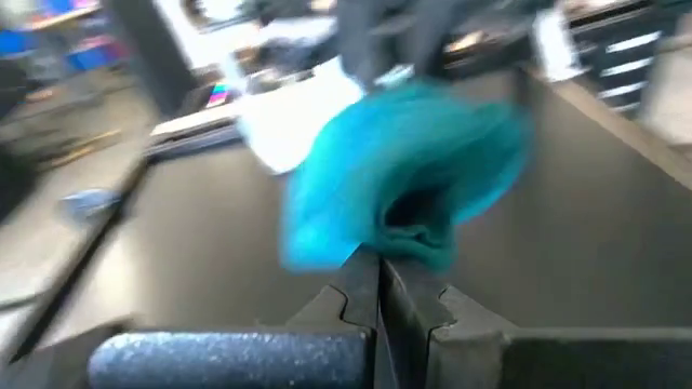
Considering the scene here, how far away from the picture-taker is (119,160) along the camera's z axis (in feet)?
10.070

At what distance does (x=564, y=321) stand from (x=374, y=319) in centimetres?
27.6

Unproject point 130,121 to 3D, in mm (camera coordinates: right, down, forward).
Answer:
(-2224, -774, 3539)

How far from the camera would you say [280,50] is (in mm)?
241

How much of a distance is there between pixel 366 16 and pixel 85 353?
32.2 centimetres

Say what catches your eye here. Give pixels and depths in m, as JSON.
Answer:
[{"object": "teal towel", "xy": [406, 177], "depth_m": 0.109}]

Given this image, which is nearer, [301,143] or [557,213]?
[557,213]

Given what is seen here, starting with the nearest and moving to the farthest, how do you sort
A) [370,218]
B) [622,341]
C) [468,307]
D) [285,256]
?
1. [622,341]
2. [468,307]
3. [370,218]
4. [285,256]

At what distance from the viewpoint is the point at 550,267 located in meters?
0.306

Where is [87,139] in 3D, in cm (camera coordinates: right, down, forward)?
(-263.5, -58.0, 349.3)

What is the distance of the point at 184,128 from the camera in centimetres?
75.2

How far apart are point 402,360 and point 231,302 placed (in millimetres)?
333

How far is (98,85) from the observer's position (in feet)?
13.853

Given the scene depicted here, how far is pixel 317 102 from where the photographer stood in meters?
0.529

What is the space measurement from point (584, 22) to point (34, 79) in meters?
5.198

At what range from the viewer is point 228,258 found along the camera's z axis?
424 millimetres

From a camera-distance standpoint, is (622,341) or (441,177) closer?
(622,341)

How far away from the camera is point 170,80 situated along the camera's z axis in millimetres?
3267
